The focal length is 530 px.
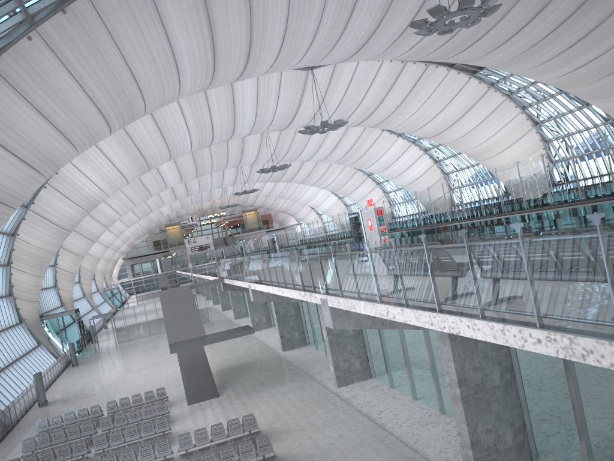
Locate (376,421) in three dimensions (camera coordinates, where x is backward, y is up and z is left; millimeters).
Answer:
(-17577, -6293, -2309)

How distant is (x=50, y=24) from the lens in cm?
2054

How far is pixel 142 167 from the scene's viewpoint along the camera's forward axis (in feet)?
145

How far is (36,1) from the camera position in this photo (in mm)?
19328

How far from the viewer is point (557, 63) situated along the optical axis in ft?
118

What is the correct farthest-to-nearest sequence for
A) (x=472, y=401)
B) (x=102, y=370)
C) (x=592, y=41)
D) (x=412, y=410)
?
(x=102, y=370) → (x=592, y=41) → (x=412, y=410) → (x=472, y=401)

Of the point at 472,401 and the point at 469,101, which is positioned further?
the point at 469,101

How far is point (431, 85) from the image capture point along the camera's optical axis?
4703 cm

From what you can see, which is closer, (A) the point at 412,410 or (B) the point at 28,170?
(A) the point at 412,410

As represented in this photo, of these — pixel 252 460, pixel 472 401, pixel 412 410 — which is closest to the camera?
pixel 472 401

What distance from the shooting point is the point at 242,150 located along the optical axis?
62.5 metres

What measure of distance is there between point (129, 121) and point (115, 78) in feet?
16.4

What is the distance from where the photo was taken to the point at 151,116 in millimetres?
39597

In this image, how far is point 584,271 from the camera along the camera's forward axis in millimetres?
4523

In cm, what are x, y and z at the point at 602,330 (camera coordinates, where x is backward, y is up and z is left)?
(-445, -84, -248)

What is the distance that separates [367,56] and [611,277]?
3249cm

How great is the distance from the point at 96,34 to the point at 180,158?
123 feet

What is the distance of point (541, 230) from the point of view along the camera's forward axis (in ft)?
16.2

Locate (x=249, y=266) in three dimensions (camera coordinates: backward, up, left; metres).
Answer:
(-20.60, -1.41, 2.22)

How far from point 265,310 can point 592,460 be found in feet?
105

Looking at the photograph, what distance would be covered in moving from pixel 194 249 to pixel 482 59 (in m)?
23.5

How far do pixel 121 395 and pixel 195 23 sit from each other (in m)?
19.3
